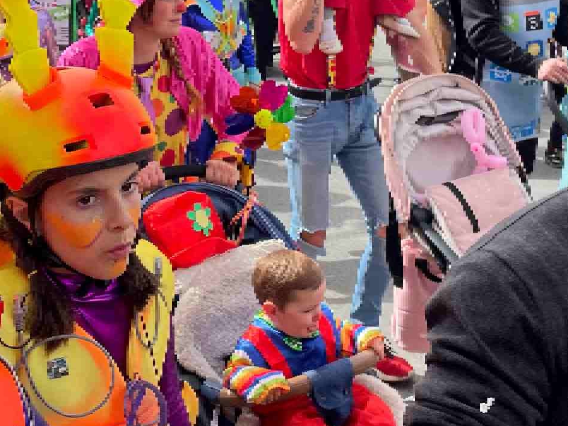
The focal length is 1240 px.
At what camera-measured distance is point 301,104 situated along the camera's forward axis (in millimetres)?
5628

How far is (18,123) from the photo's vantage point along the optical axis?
2.69m

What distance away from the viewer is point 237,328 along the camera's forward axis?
4162 millimetres

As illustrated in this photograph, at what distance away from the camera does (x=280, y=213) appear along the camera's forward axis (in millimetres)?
8579

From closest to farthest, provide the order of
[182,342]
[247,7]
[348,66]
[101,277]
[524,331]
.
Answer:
[524,331] → [101,277] → [182,342] → [348,66] → [247,7]

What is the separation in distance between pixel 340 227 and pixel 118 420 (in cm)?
543

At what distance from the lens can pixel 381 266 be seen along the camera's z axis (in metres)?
5.65

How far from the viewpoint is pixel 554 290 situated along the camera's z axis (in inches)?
77.5

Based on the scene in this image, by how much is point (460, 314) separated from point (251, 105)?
3.20 metres

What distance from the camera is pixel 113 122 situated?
268 centimetres

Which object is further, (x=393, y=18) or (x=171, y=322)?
(x=393, y=18)

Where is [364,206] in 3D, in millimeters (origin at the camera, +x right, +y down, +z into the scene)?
(375, -30, 5835)

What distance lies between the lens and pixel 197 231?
4.18 metres

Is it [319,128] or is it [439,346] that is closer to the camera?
[439,346]

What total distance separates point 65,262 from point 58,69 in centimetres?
47

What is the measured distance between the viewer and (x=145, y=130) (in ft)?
9.07

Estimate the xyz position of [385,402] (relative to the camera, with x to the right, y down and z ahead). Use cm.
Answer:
(32, 60, 401)

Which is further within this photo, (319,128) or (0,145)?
(319,128)

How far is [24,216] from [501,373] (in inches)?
49.0

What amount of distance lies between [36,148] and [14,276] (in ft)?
0.96

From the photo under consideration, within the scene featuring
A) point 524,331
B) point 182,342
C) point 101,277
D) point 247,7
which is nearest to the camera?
point 524,331

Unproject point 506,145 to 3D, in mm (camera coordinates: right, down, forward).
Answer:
(872, -267, 4934)

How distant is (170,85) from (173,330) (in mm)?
1557
